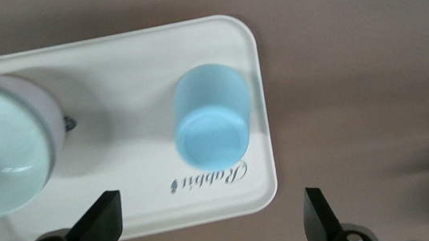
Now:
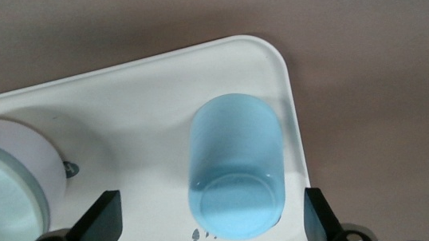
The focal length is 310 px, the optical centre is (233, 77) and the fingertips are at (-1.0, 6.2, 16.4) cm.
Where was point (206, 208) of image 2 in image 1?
[189, 142]
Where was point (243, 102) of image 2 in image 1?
[220, 70]
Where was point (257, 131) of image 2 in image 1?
[230, 91]
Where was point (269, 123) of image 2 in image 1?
[240, 87]
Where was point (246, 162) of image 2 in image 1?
[221, 109]
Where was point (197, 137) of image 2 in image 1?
[181, 94]
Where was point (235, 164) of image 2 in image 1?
[212, 109]
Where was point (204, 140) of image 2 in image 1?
[187, 96]
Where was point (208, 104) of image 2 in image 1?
[190, 71]
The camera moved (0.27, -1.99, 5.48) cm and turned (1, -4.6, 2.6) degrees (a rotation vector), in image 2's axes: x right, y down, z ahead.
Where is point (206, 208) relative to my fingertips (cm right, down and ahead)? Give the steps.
Same point in image 1: (189, 142)
Lens distortion: small
Without the rotation = (189, 142) rotated by (-1, 4.6, -2.6) degrees = (217, 149)
Parallax in y = 149 − 208 = -59 px
Pixels from centre = 149 − 77 = 72 px
Depth = (focal length × move down − pixels from centre × move ahead) / parallax = (310 × (-1.99) − 72 × 5.48) / (-59) = (-616.9 − 394.56) / (-59) = -1011.46 / (-59) = 17.1 cm
Right of the camera = (x − centre x) × depth / focal length = (206 − 233) × 17.1 / 310 = -1.5 cm
Down from the camera = (y − centre y) × depth / focal length = (208 − 77) × 17.1 / 310 = 7.2 cm
From the fingertips = (right, down, depth) − fingertips = (-1.5, 7.2, 17.1) − (-1.0, 6.2, 16.4) = (-0.5, 1.0, 0.7) cm
Would the fingertips close on that exact spot? maybe
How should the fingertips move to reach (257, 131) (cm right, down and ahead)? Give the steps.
Same point in image 1: (230, 91)
Lens distortion: small
Without the rotation = (230, 91) rotated by (-1, 4.6, -2.6) degrees = (256, 96)
Parallax in y = 96 − 131 = -35 px
Pixels from centre = 96 − 77 = 19 px
Depth = (focal length × move down − pixels from centre × move ahead) / parallax = (310 × (-1.99) − 19 × 5.48) / (-35) = (-616.9 − 104.12) / (-35) = -721.02 / (-35) = 20.6 cm
Right of the camera = (x − centre x) × depth / focal length = (257 − 233) × 20.6 / 310 = 1.6 cm
Down from the camera = (y − centre y) × depth / focal length = (131 − 77) × 20.6 / 310 = 3.6 cm
From the fingertips = (right, down, depth) − fingertips = (1.6, 3.6, 20.6) − (-1.0, 6.2, 16.4) = (2.6, -2.6, 4.2) cm
Would the fingertips close on that exact spot? no
